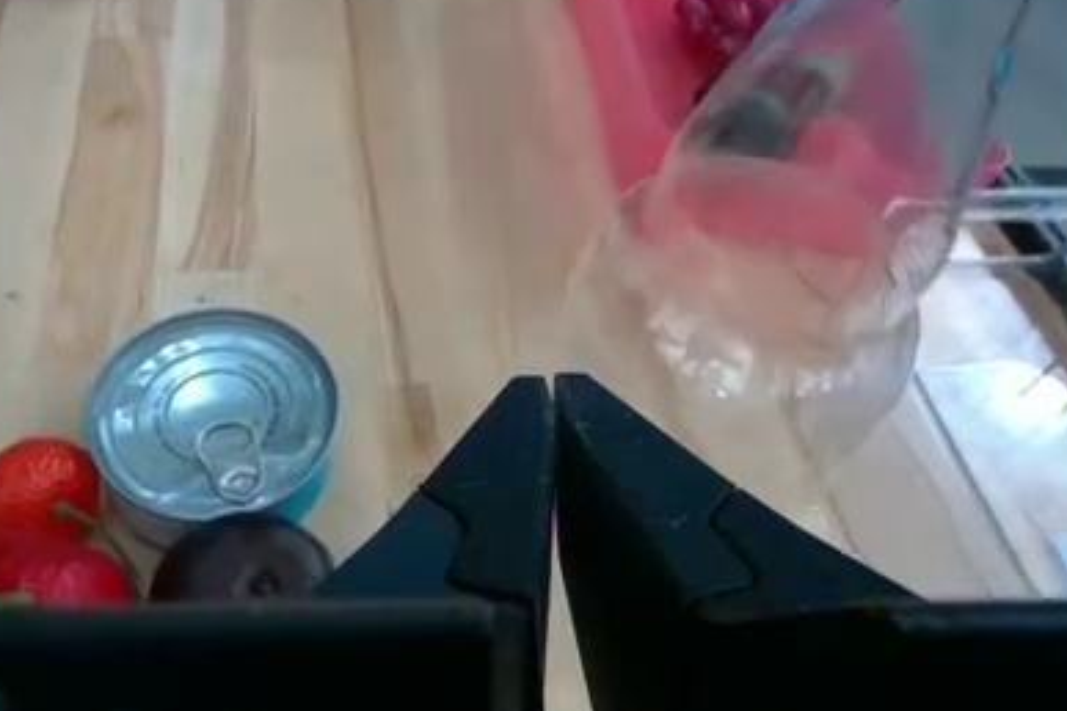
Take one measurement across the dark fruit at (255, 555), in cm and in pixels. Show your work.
Real size ≈ 4.8 cm
Opposite edges: (165, 559), (327, 553)
Size in pixels = √((327 − 165)² + (559 − 553)²) = 162 px
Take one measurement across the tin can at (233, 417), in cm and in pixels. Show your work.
Real size ≈ 8.3 cm
Opposite edges: (90, 445), (336, 398)
Size in pixels = √((336 − 90)² + (445 − 398)²) = 250 px
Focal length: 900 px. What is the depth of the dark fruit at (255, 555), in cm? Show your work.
Depth = focal length × real size / size in pixels = 900 × 4.8 / 162 = 26.7 cm
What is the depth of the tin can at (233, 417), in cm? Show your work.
Depth = focal length × real size / size in pixels = 900 × 8.3 / 250 = 29.9 cm
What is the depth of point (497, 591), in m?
0.060
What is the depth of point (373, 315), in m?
0.391
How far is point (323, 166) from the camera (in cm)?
44.7
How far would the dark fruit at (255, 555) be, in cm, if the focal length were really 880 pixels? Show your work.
Depth = focal length × real size / size in pixels = 880 × 4.8 / 162 = 26.1 cm
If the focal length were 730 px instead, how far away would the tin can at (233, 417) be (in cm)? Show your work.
Depth = focal length × real size / size in pixels = 730 × 8.3 / 250 = 24.2 cm
